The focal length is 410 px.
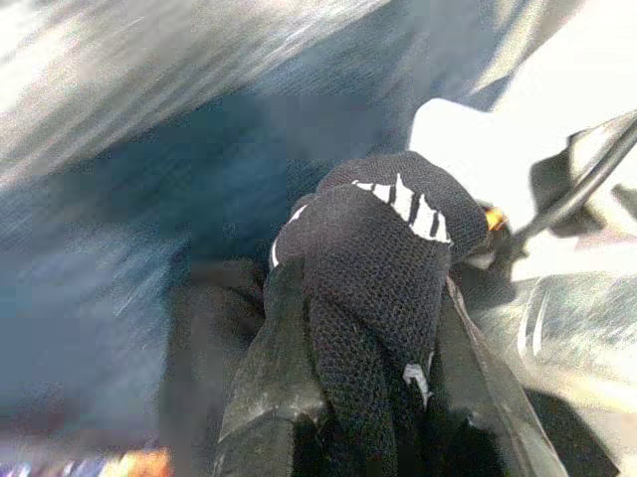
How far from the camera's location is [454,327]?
64mm

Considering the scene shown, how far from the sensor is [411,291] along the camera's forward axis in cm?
6.3

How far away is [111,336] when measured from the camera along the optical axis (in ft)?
0.716

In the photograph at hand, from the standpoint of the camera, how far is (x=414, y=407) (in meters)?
0.061

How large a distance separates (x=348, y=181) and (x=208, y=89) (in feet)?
0.243

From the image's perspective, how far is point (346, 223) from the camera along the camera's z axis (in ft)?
0.231

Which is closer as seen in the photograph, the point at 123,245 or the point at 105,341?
the point at 123,245

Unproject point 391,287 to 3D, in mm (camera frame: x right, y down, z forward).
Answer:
(11, 8, 63)

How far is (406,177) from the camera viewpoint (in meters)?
0.082

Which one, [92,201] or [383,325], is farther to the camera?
[92,201]

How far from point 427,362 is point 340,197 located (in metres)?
0.033

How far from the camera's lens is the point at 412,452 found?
6.0 cm

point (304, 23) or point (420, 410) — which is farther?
point (304, 23)

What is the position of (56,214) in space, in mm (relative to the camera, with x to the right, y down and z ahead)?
(-91, -8, 138)

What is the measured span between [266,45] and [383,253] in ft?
0.330

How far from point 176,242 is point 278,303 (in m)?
0.135

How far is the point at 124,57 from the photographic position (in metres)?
0.106
